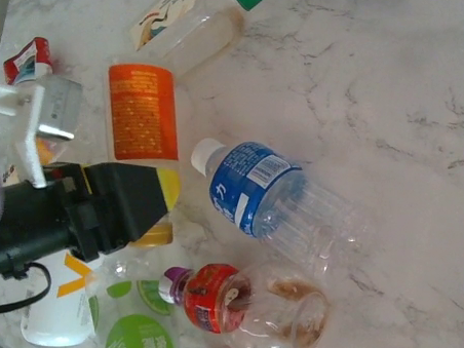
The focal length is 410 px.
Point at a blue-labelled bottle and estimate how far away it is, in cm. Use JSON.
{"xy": [260, 189], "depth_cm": 28.3}
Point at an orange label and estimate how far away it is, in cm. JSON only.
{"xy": [142, 92], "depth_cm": 31.9}
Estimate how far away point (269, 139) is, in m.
0.357
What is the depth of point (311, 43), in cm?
34.6
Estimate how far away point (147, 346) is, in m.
0.342
